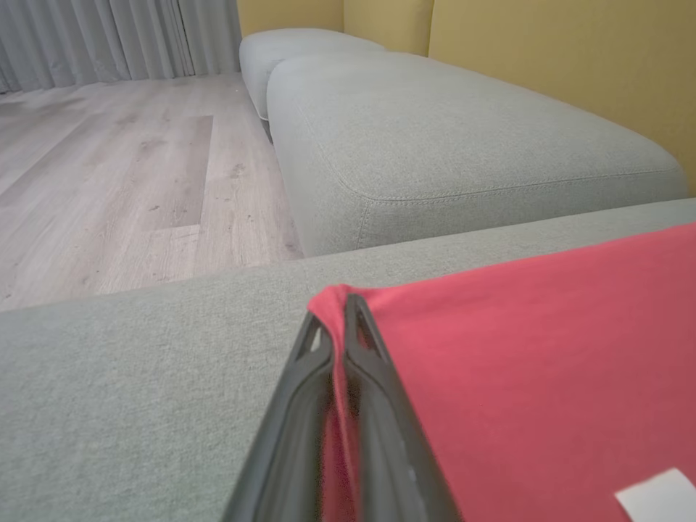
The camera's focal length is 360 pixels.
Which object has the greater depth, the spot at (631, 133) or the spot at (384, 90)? The spot at (384, 90) is deeper.
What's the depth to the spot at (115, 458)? I'd estimate 13.8cm.
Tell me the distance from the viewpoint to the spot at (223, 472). Looks like 13.3cm.
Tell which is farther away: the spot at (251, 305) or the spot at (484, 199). The spot at (484, 199) is farther.
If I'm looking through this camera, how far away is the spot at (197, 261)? About 88.5cm.
